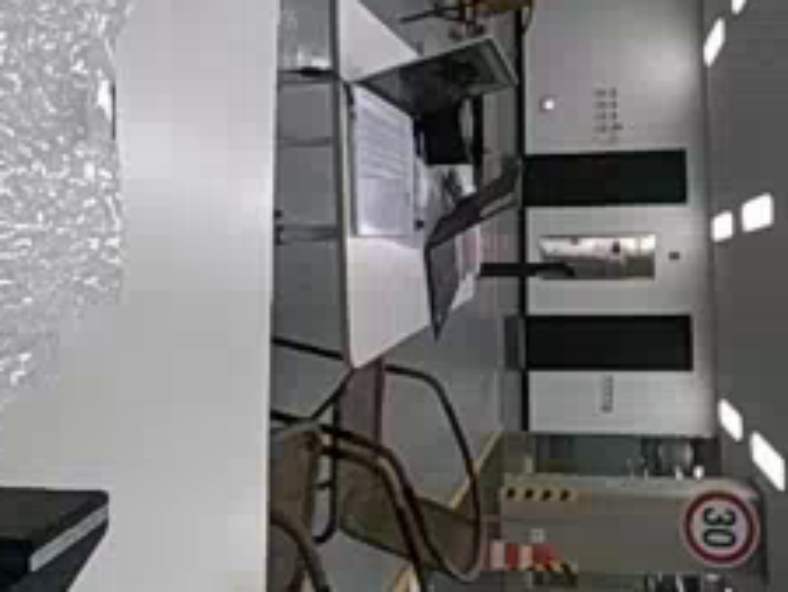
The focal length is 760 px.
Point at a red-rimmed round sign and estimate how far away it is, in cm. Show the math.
Pixel: (719, 520)
Endpoints: (684, 528), (758, 528)
Size in the image = 758 - 684 = 74 px
Real size ≈ 43.3 cm
Depth = focal length × real size / size in the image = 760 × 43.3 / 74 = 444.7 cm
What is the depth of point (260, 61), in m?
0.627
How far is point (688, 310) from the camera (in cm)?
751.5
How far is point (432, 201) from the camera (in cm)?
169.7
